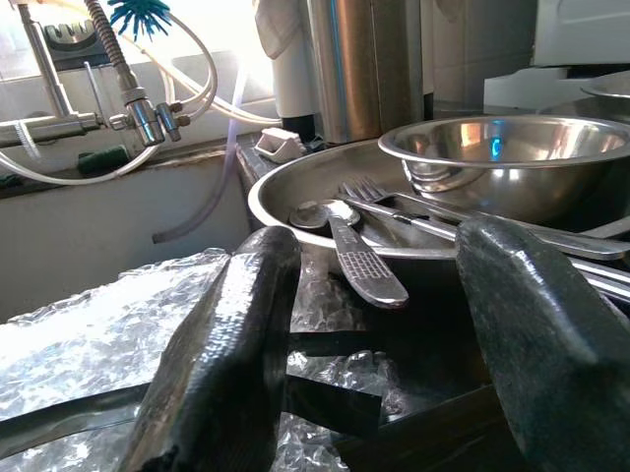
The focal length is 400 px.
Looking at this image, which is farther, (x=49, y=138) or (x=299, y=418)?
(x=49, y=138)

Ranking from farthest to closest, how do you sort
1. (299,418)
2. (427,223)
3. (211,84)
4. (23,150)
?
(23,150) → (211,84) → (427,223) → (299,418)

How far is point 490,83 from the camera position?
22.78 inches

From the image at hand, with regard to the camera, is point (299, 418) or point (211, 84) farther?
point (211, 84)

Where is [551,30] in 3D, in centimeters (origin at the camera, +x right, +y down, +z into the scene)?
(28.6, -23.4, 47.1)

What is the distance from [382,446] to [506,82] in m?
0.58

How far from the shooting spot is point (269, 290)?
0.222 feet

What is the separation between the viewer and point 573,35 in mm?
447

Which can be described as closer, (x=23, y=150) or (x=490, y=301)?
(x=490, y=301)

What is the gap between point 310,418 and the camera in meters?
0.10

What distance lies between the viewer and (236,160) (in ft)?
1.73

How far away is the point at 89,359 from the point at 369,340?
82mm

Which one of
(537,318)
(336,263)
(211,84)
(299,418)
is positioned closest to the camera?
(537,318)

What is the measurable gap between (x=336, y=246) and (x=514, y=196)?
0.288 ft

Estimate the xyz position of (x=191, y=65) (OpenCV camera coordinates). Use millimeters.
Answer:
(-169, -220, 537)

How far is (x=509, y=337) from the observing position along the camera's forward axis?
0.07 m

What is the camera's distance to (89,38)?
510 mm

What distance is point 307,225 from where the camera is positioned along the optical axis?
0.671 feet

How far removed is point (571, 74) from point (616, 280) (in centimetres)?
47.6

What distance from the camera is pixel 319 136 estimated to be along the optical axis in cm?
43.3

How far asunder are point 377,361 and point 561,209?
0.391 ft

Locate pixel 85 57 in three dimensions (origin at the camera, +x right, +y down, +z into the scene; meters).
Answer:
(-0.301, -0.220, 0.511)

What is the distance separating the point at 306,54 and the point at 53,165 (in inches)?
14.40
